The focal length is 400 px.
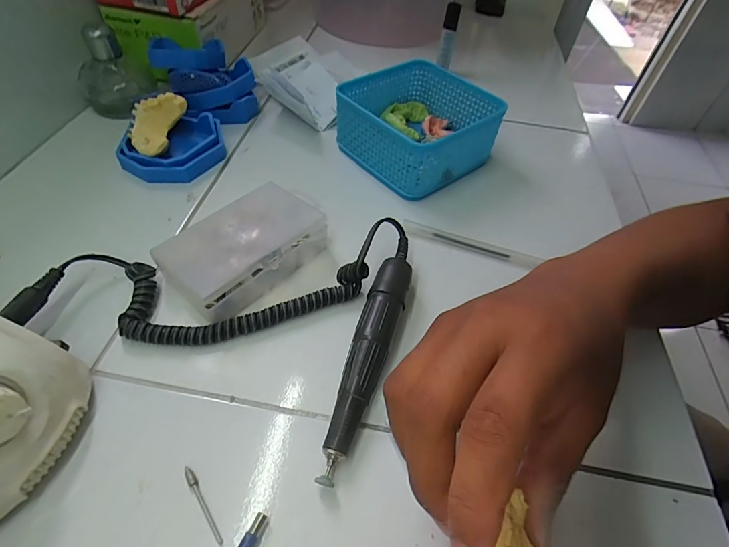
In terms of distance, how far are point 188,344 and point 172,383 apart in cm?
2.7

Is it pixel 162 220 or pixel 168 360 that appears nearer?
pixel 168 360

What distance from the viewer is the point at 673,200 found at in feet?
5.697

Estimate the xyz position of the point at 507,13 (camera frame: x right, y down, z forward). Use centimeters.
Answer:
(26.3, -48.0, 73.2)

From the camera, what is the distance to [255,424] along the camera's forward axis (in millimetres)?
251

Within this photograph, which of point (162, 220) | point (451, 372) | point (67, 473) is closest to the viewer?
point (451, 372)

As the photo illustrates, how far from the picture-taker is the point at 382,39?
589 mm

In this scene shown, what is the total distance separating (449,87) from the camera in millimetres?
436

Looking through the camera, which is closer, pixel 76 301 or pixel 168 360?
pixel 168 360

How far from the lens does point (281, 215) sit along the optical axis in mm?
316

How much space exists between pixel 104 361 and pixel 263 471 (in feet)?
0.442

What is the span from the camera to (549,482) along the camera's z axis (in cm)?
16.0

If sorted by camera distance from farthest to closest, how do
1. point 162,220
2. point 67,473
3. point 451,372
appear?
point 162,220 > point 67,473 > point 451,372

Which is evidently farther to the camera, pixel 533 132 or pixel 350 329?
pixel 533 132

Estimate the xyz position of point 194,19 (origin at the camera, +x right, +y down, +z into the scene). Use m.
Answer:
(-0.187, -0.281, 0.439)

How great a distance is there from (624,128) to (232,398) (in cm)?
227.3

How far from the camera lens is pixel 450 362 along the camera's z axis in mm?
155

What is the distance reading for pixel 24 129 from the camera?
1.428ft

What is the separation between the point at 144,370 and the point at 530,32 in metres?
0.920

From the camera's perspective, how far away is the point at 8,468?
19.9cm

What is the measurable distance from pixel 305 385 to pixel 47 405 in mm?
142

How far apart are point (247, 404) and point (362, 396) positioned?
0.077m

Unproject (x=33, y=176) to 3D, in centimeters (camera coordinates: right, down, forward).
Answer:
(-37.9, -11.2, 45.6)
